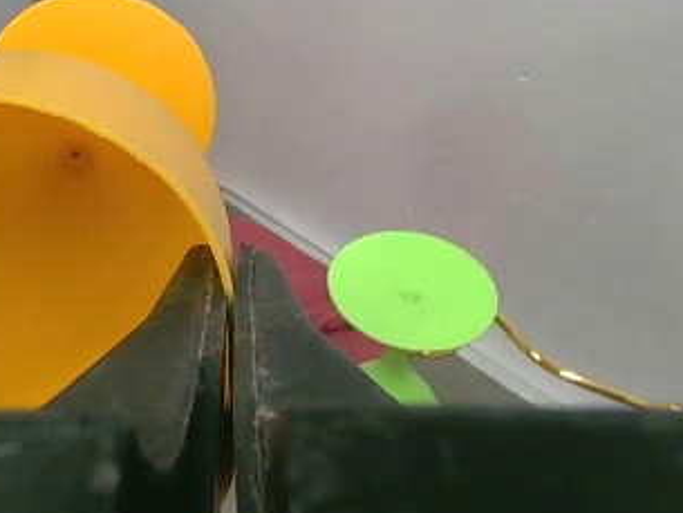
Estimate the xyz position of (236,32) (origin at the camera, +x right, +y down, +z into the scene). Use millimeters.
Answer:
(-89, -190, 730)

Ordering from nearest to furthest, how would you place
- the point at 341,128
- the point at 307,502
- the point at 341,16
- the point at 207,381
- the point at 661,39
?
the point at 307,502
the point at 207,381
the point at 661,39
the point at 341,16
the point at 341,128

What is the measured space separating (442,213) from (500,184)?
61 mm

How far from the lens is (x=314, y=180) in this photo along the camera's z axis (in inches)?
29.91

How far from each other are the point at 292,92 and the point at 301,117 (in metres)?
0.02

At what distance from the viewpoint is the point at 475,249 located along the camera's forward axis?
0.69 meters

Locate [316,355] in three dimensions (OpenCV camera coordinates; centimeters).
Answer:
(-0.3, 1.0, 9.7)

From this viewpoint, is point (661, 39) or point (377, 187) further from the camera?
point (377, 187)

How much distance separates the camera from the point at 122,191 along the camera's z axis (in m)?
0.18

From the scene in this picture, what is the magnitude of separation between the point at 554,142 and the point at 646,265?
3.97 inches

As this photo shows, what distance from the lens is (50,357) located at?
0.585ft

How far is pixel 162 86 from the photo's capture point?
261mm

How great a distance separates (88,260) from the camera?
18.3 centimetres

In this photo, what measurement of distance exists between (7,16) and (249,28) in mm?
282

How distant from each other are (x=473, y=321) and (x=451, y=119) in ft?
0.93

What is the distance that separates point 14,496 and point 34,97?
89 mm

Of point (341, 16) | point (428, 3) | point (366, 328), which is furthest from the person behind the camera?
point (341, 16)

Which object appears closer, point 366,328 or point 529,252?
point 366,328

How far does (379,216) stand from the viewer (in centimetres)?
73.6

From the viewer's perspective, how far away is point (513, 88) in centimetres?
60.1

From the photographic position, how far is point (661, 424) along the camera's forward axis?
3.6 centimetres

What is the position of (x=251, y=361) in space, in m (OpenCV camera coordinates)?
(-0.010, 0.011, 0.094)

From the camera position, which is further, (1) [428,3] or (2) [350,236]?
(2) [350,236]
